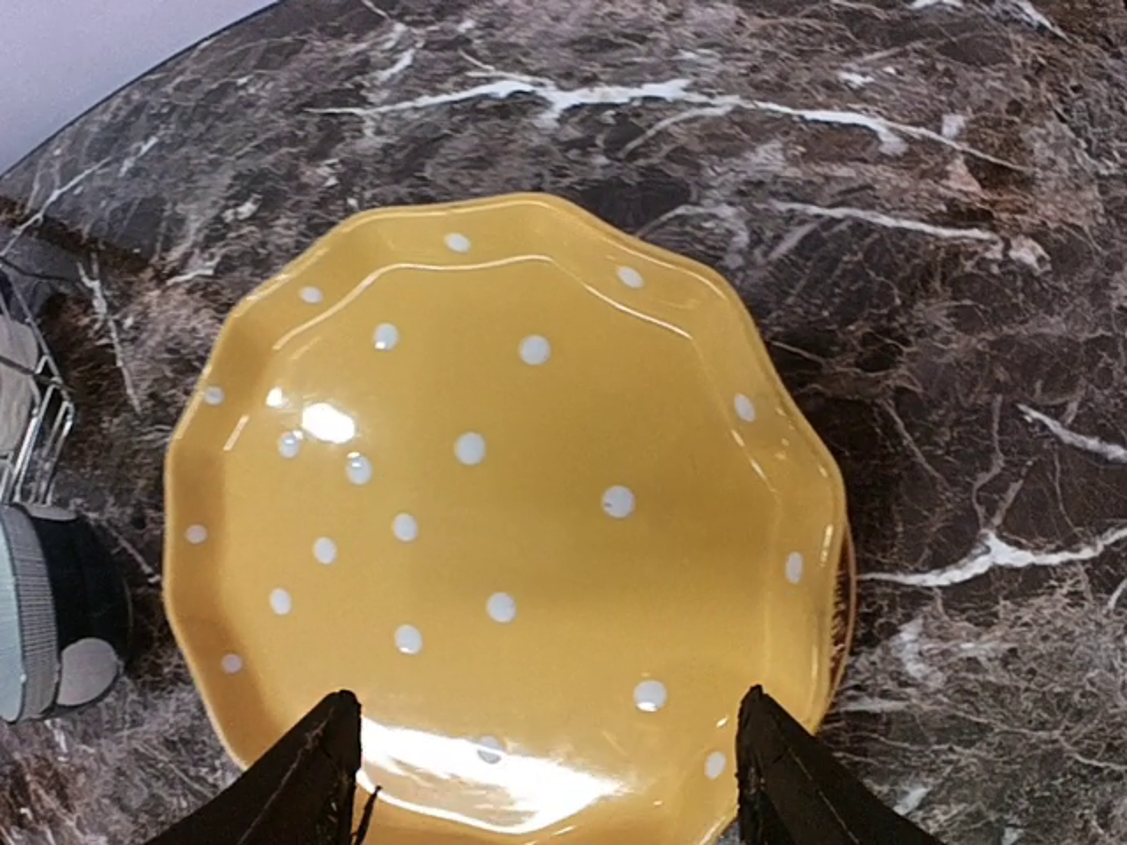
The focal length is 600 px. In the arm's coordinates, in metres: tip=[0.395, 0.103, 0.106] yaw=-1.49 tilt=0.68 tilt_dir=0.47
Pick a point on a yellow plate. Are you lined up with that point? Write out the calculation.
Yellow plate: at (502, 484)
Going straight down, the gripper lands at: (619, 659)
Offset right in the picture ≈ -0.028 m
Offset up in the picture ≈ 0.046 m
Picture right, in the arm's axes = (cos(yaw), sin(yaw)) = (cos(-1.49), sin(-1.49)) = (0.081, -0.997)
Picture up, in the arm's axes = (-sin(yaw), cos(yaw)) = (0.997, 0.081)
Move = offset right · picture right + offset up · picture up = -0.028 · (0.081, -0.997) + 0.046 · (0.997, 0.081) = (0.044, 0.032) m
New position = tip + move = (0.395, 0.103) + (0.044, 0.032) = (0.439, 0.135) m
Length of the move = √(0.044² + 0.032²) = 0.054 m
Lined up (within 0.02 m)? 0.054 ≥ 0.02, so no
